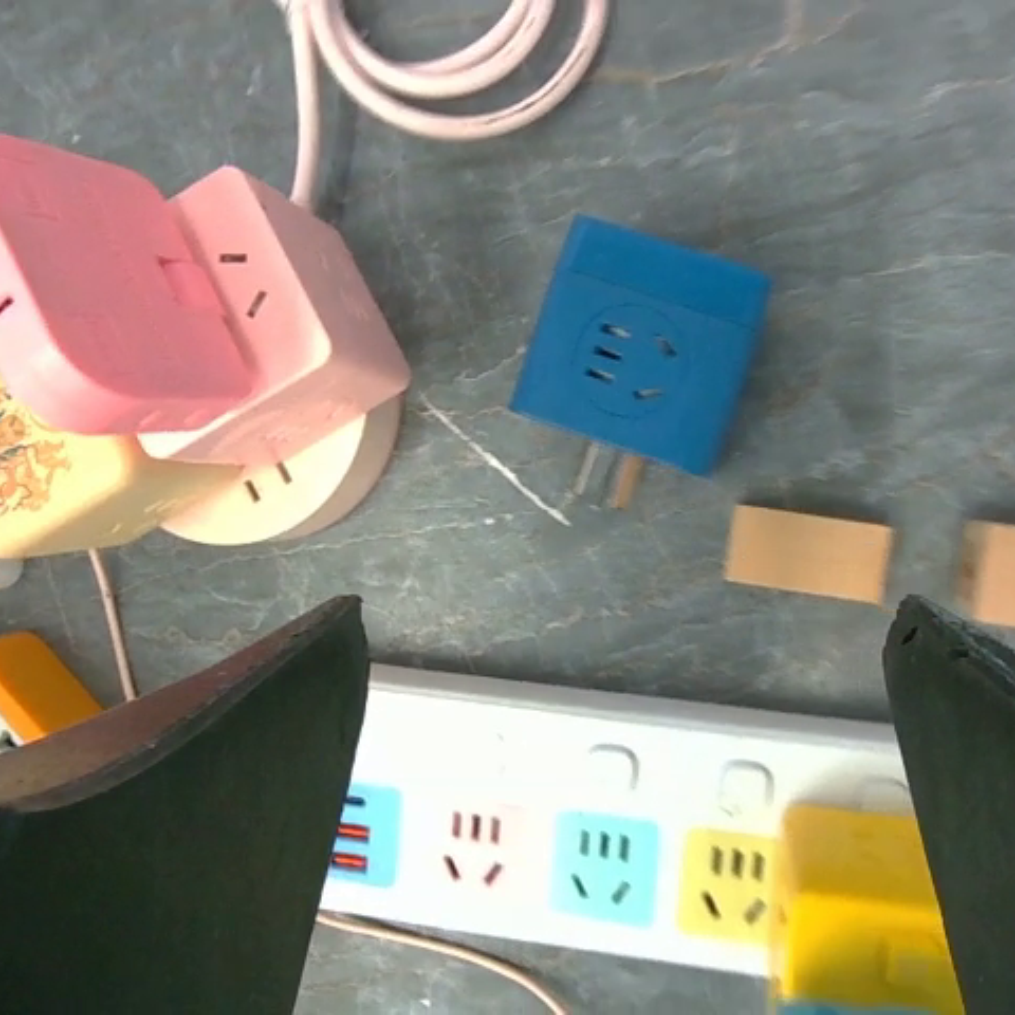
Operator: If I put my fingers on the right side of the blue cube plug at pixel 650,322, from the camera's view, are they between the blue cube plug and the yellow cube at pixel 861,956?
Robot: yes
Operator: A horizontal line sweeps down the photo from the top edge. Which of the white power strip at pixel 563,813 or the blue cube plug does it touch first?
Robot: the blue cube plug
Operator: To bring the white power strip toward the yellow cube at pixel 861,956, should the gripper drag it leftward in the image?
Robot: no
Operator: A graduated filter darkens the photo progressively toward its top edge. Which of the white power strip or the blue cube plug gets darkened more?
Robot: the blue cube plug
